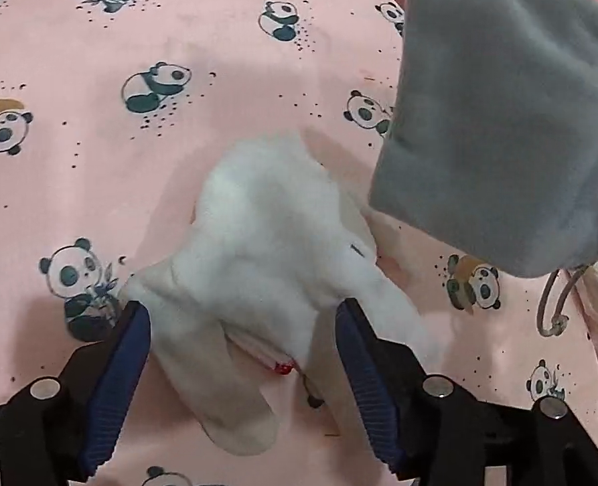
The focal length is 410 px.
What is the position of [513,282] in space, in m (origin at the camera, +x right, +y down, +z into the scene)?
(0.109, 0.022, 0.189)

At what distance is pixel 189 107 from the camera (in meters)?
0.156

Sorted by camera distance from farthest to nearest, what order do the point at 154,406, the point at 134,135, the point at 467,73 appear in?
the point at 134,135 → the point at 154,406 → the point at 467,73

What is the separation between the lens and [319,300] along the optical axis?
133 mm

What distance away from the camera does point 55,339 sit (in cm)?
11.4

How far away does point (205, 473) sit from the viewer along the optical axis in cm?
11.9

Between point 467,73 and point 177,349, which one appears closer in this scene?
point 467,73

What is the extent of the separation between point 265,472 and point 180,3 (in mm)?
208

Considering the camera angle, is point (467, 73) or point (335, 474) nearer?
point (467, 73)

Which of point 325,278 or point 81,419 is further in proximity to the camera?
point 325,278

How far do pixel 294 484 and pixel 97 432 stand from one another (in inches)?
3.29

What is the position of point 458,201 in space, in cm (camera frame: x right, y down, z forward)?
(4.6, -1.1, 11.1)

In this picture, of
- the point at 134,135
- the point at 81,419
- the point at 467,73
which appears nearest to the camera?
the point at 81,419

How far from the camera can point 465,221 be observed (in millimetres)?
113

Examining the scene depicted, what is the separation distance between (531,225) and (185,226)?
4.41 inches

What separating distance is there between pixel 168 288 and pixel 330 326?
53 millimetres

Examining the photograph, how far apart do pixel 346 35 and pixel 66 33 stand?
14.4 cm

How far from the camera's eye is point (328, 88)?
184 millimetres

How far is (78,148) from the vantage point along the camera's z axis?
0.442 ft

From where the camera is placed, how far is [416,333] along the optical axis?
143 millimetres

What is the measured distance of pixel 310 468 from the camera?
0.131m

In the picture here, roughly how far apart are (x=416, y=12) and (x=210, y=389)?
12.4 cm

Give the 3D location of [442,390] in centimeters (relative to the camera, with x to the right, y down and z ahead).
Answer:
(3.1, 3.1, 7.9)
